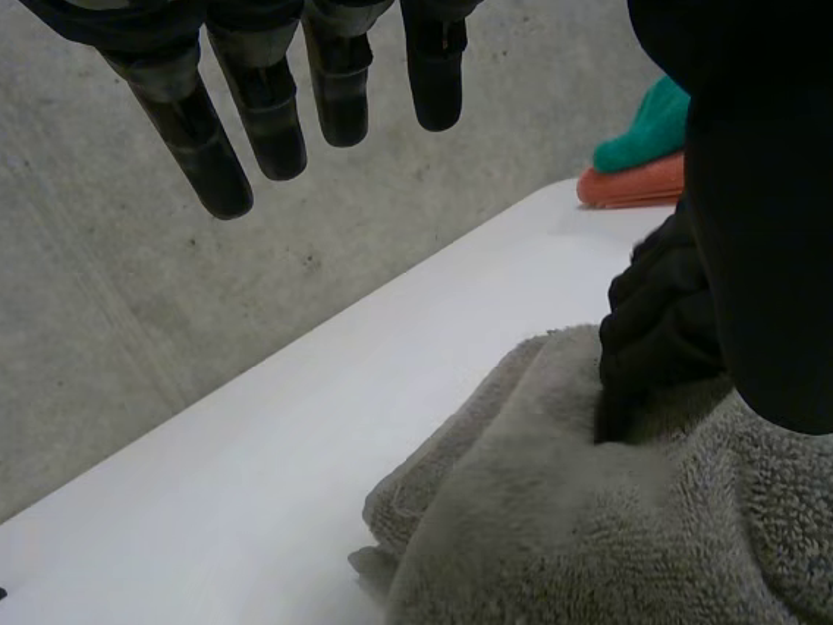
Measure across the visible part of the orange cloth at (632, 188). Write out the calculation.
Real size ≈ 4.1 cm
Endpoints: (629, 168), (636, 206)
Apparent size = √((636 − 629)² + (206 − 168)²) = 39 px
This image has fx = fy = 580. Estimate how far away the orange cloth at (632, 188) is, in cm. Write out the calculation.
Depth = focal length × real size ÷ apparent size = 580 × 4.1 ÷ 39 = 61.0 cm
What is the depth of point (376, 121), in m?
0.740
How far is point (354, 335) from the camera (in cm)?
62.2
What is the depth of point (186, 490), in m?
0.439
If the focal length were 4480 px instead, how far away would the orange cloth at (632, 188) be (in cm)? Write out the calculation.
Depth = focal length × real size ÷ apparent size = 4480 × 4.1 ÷ 39 = 471.0 cm
